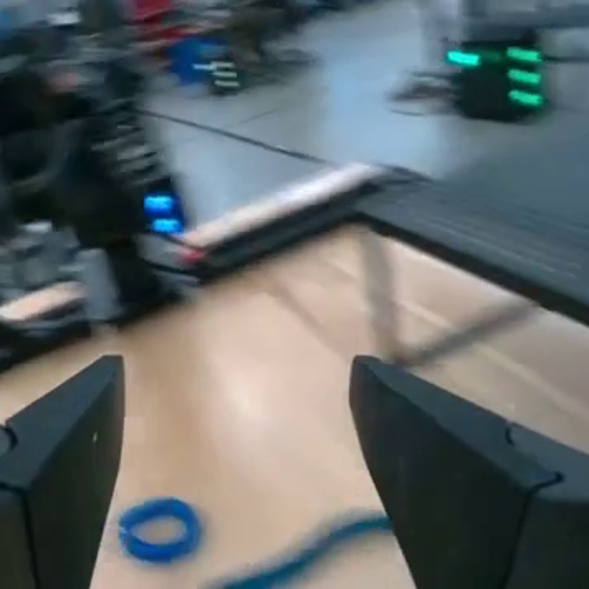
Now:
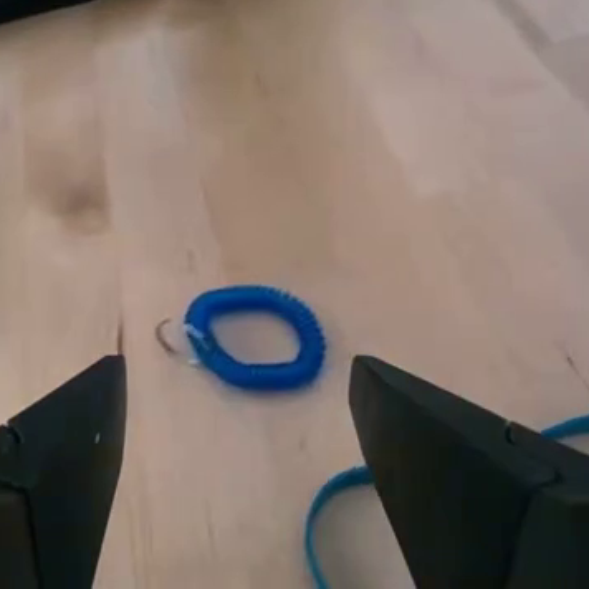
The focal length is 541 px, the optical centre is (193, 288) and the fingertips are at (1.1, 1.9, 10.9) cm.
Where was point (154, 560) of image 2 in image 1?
out of view
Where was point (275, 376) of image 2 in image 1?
[173, 549]
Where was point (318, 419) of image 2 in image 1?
[205, 571]
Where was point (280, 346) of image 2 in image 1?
[176, 532]
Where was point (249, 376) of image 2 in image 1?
[156, 551]
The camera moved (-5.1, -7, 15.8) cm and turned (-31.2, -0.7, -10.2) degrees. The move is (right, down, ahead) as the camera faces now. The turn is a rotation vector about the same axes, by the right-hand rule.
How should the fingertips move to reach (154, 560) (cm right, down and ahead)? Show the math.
In image 1: out of view, so can't triangulate
Estimated depth ~ 18.0 cm
Right of the camera = (x - centre x) * depth / focal length = (154 - 193) * 18.0 / 541 = -1.3 cm
Down from the camera = (y - centre y) * depth / focal length = (560 - 288) * 18.0 / 541 = 9.0 cm
From the fingertips = (right, down, depth) - fingertips = (-1.3, 9.0, 18.0) - (1.1, 1.9, 10.9) = (-2.4, 7.1, 7.1) cm
Between the fingers? no
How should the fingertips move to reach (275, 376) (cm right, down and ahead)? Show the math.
In image 1: (173, 549)
Lens distortion: small
Without the rotation = (173, 549) rotated by (31.2, 0.7, 10.2) degrees = (165, 232)
Disparity in y = 232 - 376 = -144 px
Pixels from centre = 232 - 288 = -56 px
Depth = (focal length * move down - pixels from centre * move ahead) / disparity = (541 * (-7) - (-56) * 15.8) / (-144) = (-3787 - (-884.8)) / (-144) = -2902.2 / (-144) = 20.2 cm
Right of the camera = (x - centre x) * depth / focal length = (275 - 193) * 20.2 / 541 = 3.1 cm
Down from the camera = (y - centre y) * depth / focal length = (376 - 288) * 20.2 / 541 = 3.3 cm
From the fingertips = (right, down, depth) - fingertips = (3.1, 3.3, 20.2) - (1.1, 1.9, 10.9) = (2.0, 1.4, 9.3) cm
Between the fingers? no
